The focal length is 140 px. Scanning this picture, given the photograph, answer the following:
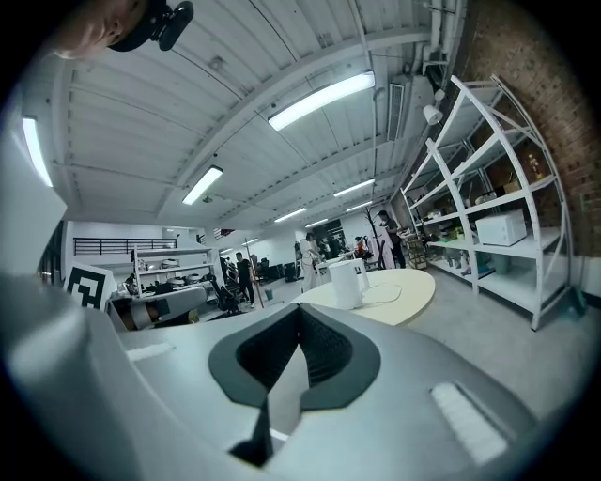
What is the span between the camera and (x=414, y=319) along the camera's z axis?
1.395 feet

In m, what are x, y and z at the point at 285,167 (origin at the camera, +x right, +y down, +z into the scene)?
(-0.314, -1.447, 2.806)

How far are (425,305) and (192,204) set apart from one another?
13.941 ft

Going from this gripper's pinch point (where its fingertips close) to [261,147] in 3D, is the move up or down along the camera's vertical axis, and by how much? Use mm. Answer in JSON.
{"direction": "up", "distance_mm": 1532}

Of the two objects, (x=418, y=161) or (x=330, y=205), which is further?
(x=330, y=205)

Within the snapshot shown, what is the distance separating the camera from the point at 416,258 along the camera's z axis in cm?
308.9

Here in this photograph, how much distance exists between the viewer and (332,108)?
1614mm

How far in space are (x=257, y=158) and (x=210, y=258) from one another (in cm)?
313.4

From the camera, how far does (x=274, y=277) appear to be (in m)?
5.613

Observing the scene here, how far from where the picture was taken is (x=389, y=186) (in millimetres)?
4779

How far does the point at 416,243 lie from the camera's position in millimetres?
3110

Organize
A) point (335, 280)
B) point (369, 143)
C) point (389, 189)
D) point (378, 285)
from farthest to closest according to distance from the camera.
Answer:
point (389, 189)
point (369, 143)
point (378, 285)
point (335, 280)

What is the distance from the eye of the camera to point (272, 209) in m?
4.662

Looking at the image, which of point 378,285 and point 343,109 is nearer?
point 378,285

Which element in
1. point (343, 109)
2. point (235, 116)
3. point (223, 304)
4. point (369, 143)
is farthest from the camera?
point (223, 304)

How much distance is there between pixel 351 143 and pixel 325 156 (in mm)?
597

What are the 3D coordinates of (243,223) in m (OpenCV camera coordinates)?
(-2.055, -0.487, 4.896)

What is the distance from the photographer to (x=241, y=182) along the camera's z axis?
2.874 m

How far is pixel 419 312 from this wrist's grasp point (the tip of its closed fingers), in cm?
63.1

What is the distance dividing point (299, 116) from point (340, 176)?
8.768 feet

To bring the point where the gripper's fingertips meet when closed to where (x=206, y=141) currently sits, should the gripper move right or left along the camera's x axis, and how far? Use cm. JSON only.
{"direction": "left", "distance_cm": 123.5}

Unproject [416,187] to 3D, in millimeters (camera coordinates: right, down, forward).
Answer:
(2764, -1179, 2757)

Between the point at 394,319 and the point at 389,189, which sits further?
the point at 389,189

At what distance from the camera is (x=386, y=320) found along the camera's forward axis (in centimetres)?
46.6

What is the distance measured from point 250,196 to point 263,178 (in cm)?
83.3

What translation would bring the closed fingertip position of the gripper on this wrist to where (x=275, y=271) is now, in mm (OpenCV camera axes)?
(-1017, 1341, 5517)

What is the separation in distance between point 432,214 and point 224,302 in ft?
15.656
